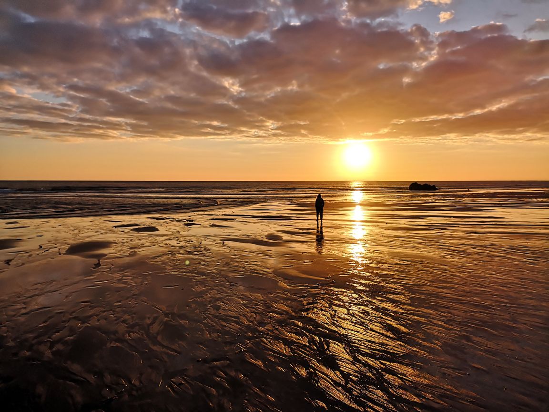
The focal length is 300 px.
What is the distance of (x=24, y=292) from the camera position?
7.99 metres

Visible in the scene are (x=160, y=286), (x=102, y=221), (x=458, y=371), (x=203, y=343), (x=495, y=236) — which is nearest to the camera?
(x=458, y=371)

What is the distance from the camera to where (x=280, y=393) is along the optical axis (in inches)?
165

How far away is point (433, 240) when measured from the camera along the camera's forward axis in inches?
590

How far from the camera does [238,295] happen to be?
25.5 feet

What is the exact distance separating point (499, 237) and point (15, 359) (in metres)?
19.1

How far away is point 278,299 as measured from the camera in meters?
7.46

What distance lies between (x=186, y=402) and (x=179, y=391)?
0.85ft

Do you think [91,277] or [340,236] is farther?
[340,236]

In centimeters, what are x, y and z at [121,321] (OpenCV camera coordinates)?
(-322, 242, 634)

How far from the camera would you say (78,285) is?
8578 mm

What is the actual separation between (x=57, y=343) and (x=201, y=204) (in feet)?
123

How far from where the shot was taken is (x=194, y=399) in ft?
13.4

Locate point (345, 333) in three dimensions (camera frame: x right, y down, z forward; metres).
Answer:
(1.35, 2.43, 5.76)

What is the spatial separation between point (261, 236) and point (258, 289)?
8409 millimetres

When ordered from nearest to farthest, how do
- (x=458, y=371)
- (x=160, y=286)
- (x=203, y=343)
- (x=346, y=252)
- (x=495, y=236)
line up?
(x=458, y=371) → (x=203, y=343) → (x=160, y=286) → (x=346, y=252) → (x=495, y=236)

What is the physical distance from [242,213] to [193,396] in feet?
82.7

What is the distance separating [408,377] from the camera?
446 cm

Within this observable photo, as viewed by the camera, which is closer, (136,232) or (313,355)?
(313,355)

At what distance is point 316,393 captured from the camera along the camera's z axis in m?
4.16

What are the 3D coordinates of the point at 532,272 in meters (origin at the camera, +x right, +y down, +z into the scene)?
(7.93, 2.06, 9.30)

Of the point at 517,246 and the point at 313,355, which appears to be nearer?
the point at 313,355

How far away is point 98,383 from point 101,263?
736cm
